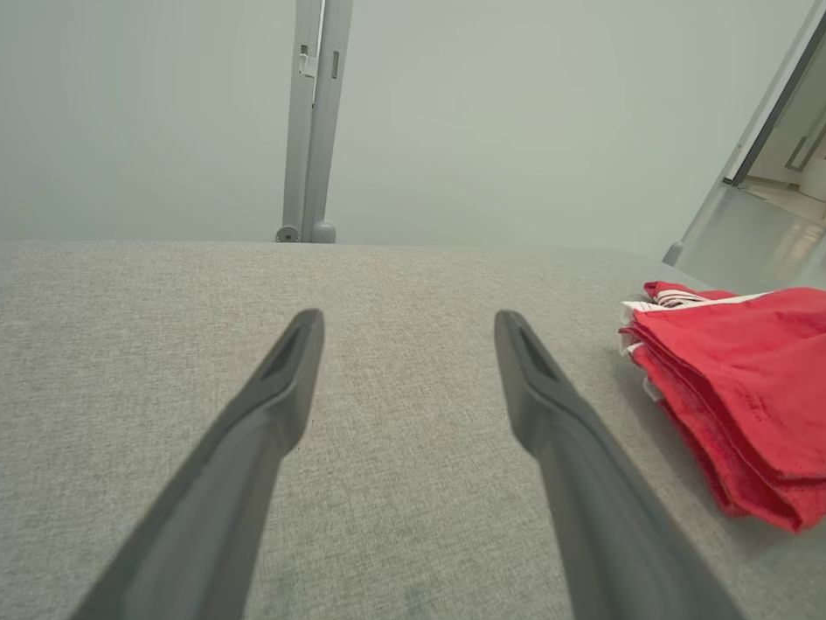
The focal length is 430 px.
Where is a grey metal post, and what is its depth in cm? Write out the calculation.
Location: (320, 123)
Opposite edges: (288, 119), (337, 122)
Span in the image = sqrt((337 - 288)**2 + (122 - 119)**2) = 49 px
Physical span ~ 7.3 cm
Distance from the camera = focal length * physical span / span in the image = 430 * 7.3 / 49 = 64.1 cm
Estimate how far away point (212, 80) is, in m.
0.551
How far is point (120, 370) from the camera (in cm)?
21.0
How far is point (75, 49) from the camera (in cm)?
47.9
